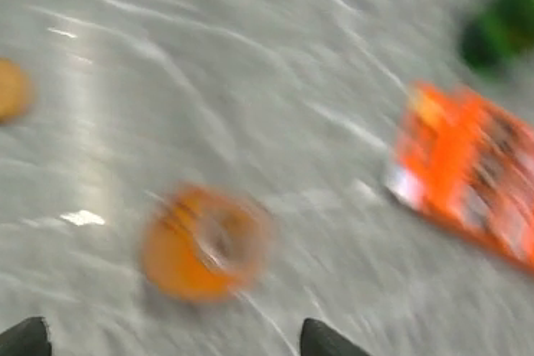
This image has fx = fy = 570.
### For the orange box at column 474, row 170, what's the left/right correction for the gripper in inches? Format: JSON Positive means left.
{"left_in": -8.5}

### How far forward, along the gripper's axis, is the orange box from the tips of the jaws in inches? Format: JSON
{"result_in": 9.7}

